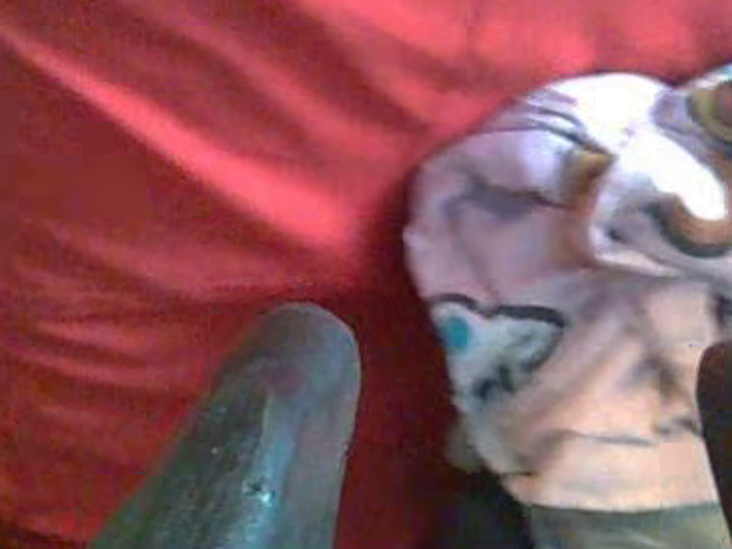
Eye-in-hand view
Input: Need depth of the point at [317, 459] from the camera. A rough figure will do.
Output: 0.08 metres.
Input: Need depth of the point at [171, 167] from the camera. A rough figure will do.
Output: 0.41 metres.
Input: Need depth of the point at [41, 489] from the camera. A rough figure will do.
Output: 0.57 metres.
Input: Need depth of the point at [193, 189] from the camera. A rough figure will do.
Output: 0.42 metres.
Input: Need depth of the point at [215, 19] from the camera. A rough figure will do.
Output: 0.35 metres.
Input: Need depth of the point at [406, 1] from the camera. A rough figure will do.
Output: 0.39 metres.
